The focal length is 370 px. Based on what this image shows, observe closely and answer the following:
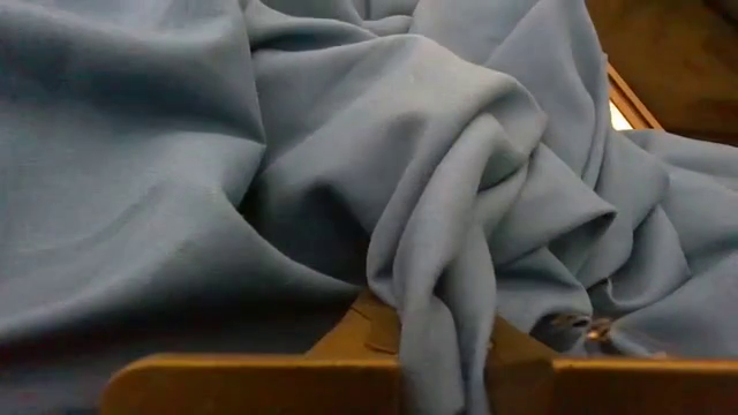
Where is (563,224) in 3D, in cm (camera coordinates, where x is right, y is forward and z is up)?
(5.4, 10.5, -0.4)

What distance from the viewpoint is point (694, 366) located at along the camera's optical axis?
0.035m

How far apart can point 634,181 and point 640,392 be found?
13.0cm

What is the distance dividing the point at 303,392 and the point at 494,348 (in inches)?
1.43

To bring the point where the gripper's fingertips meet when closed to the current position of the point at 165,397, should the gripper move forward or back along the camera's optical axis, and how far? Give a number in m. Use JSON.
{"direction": "back", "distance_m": 0.074}

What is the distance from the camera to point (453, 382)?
2.58 inches

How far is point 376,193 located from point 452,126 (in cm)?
2.5

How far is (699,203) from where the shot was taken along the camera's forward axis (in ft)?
0.469

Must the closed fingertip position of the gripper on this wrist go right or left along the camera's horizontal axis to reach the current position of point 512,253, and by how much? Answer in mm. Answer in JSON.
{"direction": "right", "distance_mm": 29}

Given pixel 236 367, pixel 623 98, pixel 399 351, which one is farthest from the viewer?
pixel 623 98

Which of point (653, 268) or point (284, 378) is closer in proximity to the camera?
point (284, 378)

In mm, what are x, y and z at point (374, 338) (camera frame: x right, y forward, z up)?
(0, 62, -21)

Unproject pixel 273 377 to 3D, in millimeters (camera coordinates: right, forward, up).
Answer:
(-9, 35, -16)

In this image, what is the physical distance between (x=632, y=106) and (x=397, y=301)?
0.713 ft

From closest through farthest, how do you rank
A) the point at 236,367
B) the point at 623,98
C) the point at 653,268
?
the point at 236,367
the point at 653,268
the point at 623,98

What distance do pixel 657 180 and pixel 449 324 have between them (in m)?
0.126

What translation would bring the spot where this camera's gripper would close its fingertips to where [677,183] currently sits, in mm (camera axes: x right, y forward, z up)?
(115, 41, 30)

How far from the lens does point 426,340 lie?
68 millimetres

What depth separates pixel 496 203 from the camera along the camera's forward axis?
9.6 centimetres

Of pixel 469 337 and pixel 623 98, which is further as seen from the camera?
pixel 623 98

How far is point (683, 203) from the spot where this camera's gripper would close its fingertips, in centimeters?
12.0

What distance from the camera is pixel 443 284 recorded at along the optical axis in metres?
0.080

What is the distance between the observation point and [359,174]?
0.097 meters

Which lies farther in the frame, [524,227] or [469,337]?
[524,227]

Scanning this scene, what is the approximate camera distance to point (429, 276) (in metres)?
0.075

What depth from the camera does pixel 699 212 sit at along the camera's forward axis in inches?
5.55

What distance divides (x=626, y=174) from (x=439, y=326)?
11.4 centimetres
